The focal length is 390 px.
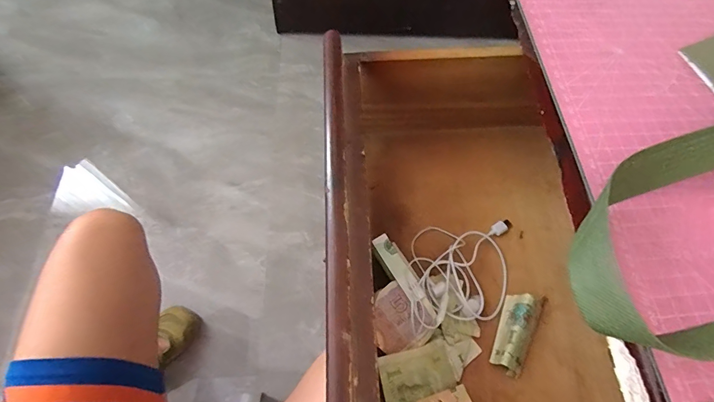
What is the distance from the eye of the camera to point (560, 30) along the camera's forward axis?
11.01 inches

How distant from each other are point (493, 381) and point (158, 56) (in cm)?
128.0

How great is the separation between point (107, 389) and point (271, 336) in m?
0.456

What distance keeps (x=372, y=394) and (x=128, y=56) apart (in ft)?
4.247

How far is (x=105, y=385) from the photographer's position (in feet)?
1.468

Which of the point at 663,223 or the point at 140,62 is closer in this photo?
the point at 663,223

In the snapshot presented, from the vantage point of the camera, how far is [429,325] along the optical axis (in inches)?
12.51

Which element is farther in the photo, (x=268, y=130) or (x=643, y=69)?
(x=268, y=130)

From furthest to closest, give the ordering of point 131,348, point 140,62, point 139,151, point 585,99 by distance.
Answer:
point 140,62 → point 139,151 → point 131,348 → point 585,99

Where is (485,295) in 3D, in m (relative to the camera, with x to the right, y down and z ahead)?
(0.118, 0.087, 0.354)

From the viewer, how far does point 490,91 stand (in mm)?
385

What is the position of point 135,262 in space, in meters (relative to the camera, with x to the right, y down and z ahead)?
(-0.311, 0.086, 0.552)

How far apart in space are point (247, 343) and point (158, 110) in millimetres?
689

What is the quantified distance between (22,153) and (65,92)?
0.203 metres

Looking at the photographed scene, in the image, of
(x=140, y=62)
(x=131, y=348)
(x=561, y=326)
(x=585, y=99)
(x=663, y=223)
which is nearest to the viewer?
(x=663, y=223)

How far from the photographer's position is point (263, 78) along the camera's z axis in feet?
3.935

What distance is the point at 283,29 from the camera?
1.248m

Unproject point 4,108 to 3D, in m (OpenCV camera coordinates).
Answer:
(-0.957, -0.250, 1.083)

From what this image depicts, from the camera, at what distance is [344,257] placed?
25.1 centimetres

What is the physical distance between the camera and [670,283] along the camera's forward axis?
0.658 ft

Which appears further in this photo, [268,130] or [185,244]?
[268,130]

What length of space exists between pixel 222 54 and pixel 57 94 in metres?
0.457

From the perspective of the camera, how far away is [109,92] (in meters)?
1.112
